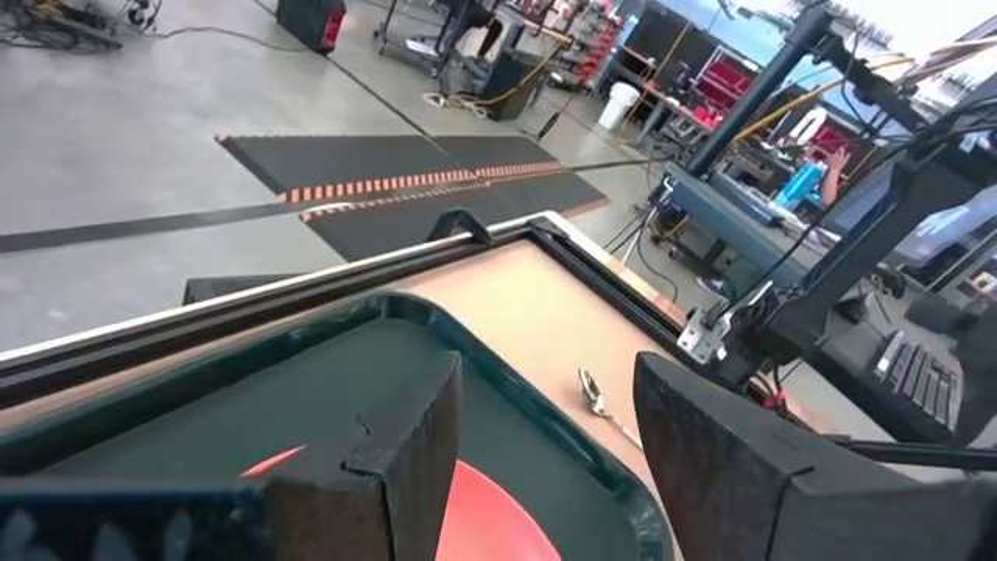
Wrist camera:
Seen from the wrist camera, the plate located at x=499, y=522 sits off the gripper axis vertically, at 226mm down.
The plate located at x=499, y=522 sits 359mm from the camera.
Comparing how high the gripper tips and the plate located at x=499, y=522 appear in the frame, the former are higher.
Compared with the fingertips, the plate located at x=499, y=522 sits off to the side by 13mm left.
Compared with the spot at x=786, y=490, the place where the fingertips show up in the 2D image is higher.
